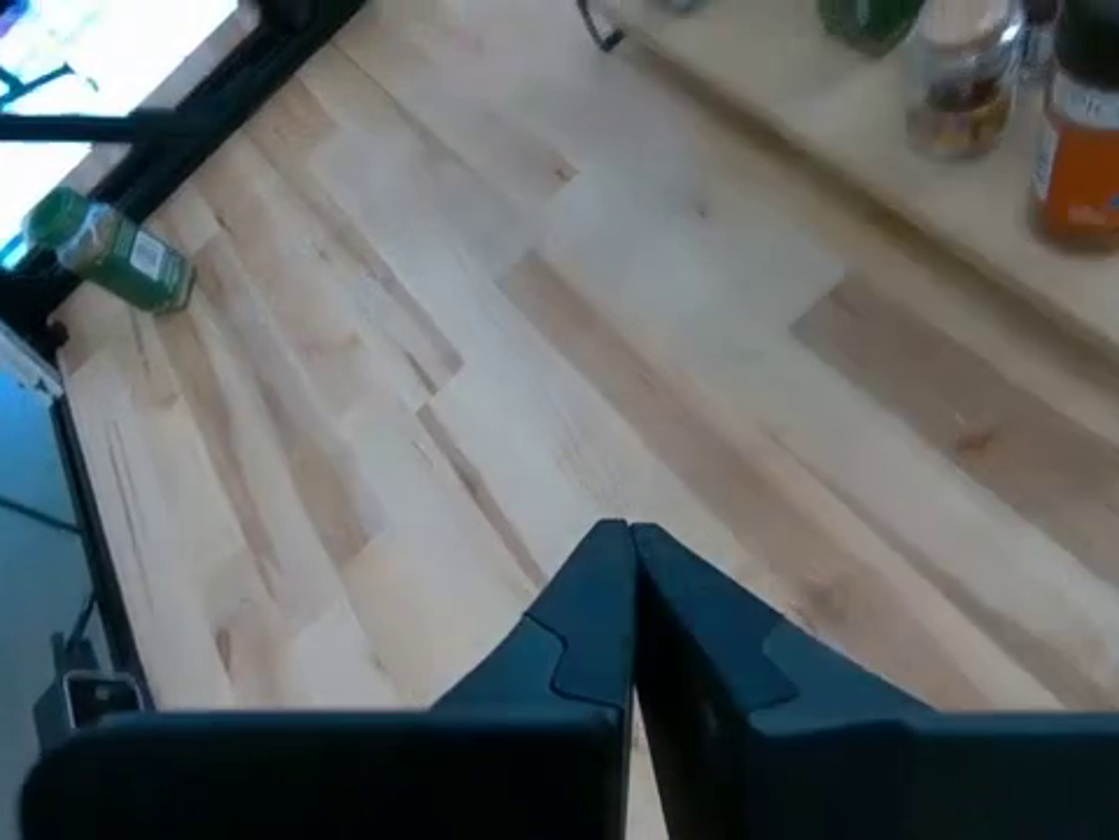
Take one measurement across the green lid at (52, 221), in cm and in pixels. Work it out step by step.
Real span ≈ 4.4 cm
Edge pixels: (34, 241), (78, 196)
Span in pixels = √((78 - 34)² + (241 - 196)²) = 63 px
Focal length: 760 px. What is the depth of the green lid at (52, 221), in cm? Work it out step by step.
Distance = focal length · real span / span in pixels = 760 · 4.4 / 63 = 53.1 cm
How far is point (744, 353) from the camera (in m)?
0.372
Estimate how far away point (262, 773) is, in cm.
3.5
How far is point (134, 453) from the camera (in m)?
0.548
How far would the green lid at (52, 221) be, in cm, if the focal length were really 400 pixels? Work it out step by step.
Distance = focal length · real span / span in pixels = 400 · 4.4 / 63 = 27.9 cm
